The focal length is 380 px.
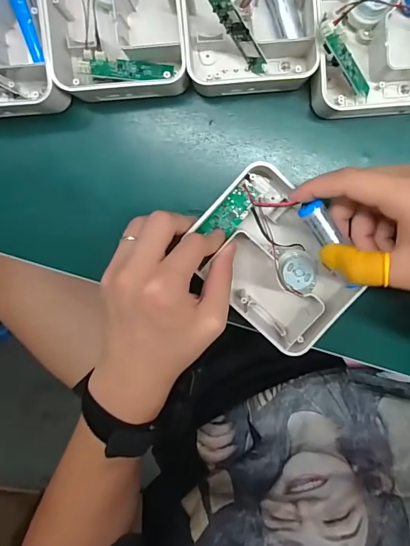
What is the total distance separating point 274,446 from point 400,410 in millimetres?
127

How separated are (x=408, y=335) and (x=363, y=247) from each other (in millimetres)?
133

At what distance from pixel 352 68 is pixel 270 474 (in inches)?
13.90

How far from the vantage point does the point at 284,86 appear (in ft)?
0.936

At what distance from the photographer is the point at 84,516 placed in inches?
12.70

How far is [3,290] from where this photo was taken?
519 mm

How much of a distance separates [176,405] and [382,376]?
213mm

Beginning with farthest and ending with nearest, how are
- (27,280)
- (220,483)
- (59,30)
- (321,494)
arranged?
(27,280)
(220,483)
(321,494)
(59,30)

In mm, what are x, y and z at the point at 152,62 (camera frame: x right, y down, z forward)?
(-42, -172, 290)

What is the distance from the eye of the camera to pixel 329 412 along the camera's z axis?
1.217 ft

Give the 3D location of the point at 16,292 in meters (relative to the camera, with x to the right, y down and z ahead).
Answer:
(-0.236, 0.018, 0.516)

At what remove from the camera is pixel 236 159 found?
0.312 metres

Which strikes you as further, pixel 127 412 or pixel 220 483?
pixel 220 483

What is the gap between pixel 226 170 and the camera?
31.4 cm

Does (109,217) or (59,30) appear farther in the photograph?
(109,217)

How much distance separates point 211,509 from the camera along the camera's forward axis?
0.339 metres

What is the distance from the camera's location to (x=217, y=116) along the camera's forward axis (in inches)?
12.05

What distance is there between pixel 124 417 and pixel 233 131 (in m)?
0.232

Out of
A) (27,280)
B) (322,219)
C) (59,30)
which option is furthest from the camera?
(27,280)

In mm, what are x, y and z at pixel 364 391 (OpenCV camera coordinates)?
(147, 103, 352)

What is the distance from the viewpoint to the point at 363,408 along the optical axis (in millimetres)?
349

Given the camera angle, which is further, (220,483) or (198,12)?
(220,483)
